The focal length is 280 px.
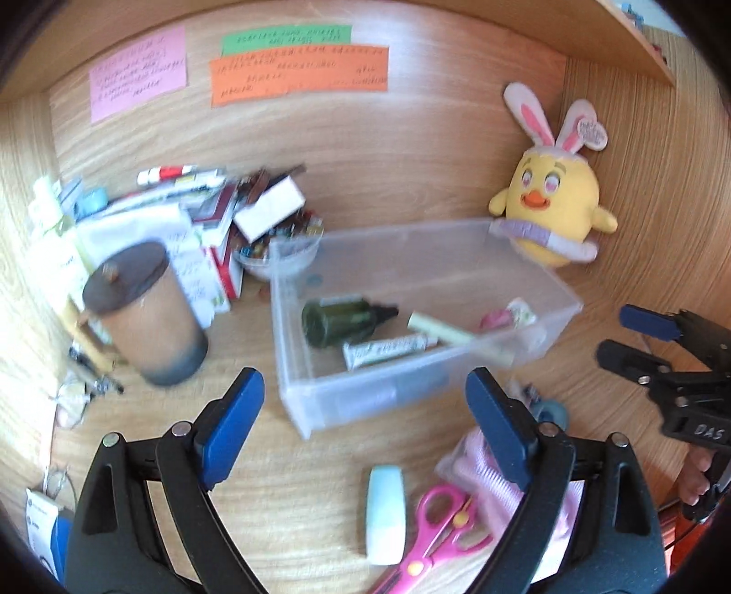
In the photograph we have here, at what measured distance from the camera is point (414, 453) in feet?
0.603

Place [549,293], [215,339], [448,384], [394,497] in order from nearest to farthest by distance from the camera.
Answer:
[394,497] → [448,384] → [549,293] → [215,339]

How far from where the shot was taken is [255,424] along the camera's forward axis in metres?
0.197

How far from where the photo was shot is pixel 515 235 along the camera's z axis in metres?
0.330

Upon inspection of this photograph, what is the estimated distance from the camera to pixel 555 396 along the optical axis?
212 mm

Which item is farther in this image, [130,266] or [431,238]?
[431,238]

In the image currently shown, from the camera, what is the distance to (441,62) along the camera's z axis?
258mm

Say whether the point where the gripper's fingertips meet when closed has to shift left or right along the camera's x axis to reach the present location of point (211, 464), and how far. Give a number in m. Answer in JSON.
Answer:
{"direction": "left", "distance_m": 0.042}

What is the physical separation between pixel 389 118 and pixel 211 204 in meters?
0.235

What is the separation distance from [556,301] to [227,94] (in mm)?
415

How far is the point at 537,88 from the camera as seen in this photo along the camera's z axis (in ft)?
0.945

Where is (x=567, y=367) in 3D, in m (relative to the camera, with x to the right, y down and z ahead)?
(0.216, 0.077, 0.234)

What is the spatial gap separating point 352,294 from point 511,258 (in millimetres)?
187

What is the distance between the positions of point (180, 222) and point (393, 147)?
10.65 inches

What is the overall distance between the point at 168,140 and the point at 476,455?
430mm

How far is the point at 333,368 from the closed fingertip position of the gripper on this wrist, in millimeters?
118

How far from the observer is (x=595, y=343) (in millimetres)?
255

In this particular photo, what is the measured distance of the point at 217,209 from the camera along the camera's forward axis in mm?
233

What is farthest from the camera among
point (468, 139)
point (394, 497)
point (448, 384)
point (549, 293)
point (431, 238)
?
point (468, 139)

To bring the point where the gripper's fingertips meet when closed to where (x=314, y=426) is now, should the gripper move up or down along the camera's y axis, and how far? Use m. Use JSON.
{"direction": "down", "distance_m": 0.061}

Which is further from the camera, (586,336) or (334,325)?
(586,336)

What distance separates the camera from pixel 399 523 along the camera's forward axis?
0.440 ft

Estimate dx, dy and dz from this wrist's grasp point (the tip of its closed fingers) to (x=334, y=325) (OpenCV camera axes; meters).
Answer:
(-0.024, -0.011, 0.093)

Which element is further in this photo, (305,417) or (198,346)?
(198,346)

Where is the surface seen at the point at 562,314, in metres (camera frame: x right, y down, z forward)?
(0.166, 0.016, 0.194)

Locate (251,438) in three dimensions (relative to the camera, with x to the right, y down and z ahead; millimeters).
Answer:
(-89, 113, 187)

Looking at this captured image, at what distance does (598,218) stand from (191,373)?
0.500 metres
